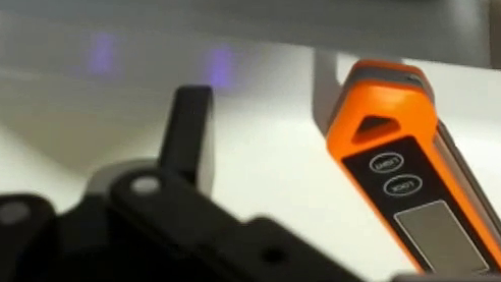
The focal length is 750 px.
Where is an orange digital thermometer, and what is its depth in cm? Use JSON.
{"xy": [391, 146], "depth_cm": 25.2}
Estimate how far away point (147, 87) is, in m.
0.284
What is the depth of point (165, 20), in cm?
82.7
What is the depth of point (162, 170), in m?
0.118
